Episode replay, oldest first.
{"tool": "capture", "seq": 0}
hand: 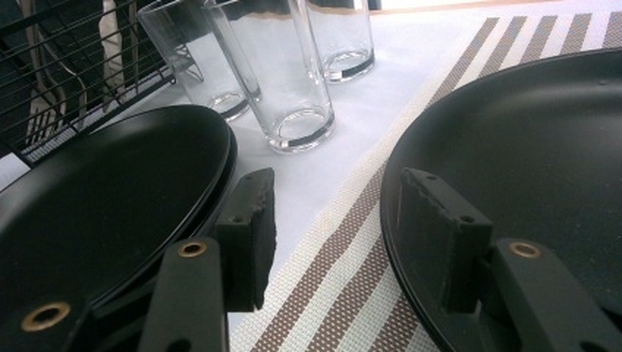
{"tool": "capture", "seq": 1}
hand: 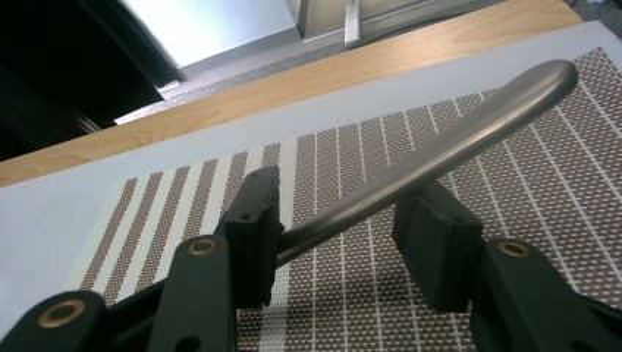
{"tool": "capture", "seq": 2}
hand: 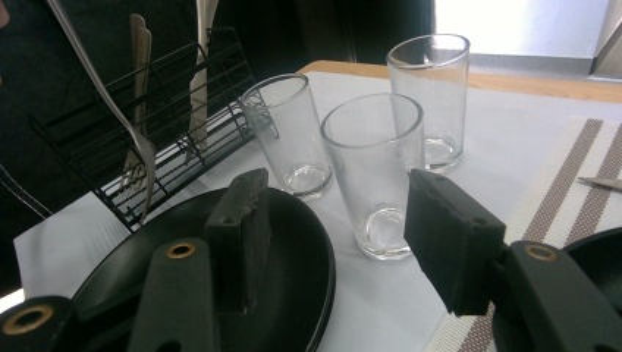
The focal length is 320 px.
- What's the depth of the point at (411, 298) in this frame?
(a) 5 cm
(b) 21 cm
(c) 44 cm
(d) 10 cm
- b
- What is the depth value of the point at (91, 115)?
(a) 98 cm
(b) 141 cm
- a
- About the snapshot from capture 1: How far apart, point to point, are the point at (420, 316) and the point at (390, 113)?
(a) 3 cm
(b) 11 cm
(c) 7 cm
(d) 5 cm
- b
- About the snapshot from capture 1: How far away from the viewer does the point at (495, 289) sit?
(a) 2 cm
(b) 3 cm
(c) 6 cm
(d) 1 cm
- c
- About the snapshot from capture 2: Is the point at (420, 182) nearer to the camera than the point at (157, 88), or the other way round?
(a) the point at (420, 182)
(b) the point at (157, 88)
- a
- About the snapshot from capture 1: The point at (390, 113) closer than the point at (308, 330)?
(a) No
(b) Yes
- a
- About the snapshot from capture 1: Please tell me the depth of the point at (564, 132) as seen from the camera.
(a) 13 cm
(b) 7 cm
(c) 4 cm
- a
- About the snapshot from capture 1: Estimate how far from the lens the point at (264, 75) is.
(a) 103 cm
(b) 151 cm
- b
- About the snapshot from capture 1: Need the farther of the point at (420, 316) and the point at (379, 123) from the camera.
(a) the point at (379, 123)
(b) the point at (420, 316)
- a
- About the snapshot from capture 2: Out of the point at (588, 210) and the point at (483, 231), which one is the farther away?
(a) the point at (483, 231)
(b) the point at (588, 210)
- b
